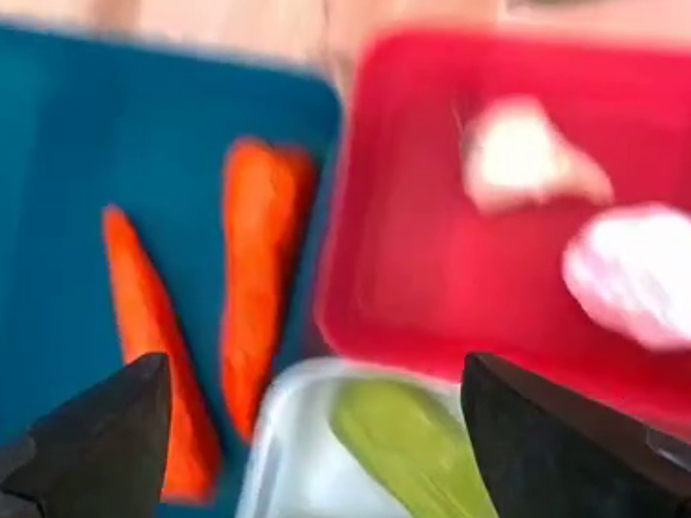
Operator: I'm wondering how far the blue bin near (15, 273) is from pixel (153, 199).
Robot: about 9.0 cm
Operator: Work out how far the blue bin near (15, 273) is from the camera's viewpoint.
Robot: about 30.7 cm
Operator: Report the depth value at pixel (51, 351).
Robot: about 30.6 cm
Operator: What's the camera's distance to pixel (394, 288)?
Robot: about 29.1 cm
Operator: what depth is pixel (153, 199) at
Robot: about 30.0 cm
